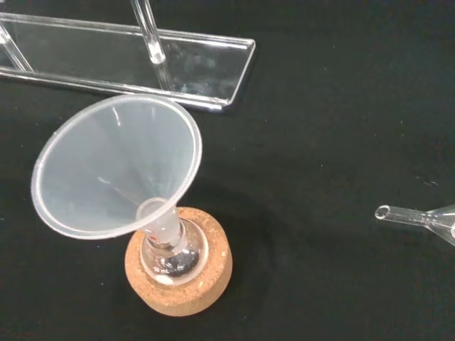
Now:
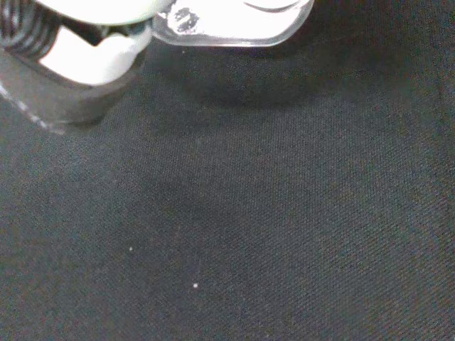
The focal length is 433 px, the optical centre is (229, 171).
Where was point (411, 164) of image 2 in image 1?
out of view
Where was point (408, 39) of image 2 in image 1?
out of view
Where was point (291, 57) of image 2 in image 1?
out of view
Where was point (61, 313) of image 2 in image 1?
out of view
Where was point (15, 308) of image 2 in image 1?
out of view
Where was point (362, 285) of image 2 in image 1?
out of view
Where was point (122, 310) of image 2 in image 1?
out of view
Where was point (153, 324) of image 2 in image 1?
out of view
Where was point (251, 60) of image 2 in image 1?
out of view
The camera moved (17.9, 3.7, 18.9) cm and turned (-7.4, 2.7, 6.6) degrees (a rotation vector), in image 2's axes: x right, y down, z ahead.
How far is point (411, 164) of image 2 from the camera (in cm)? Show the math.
Match in image 1: out of view, so can't triangulate
Depth ≈ 12.4 cm
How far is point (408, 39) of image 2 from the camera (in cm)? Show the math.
Match in image 1: out of view, so can't triangulate
Depth ≈ 14.2 cm
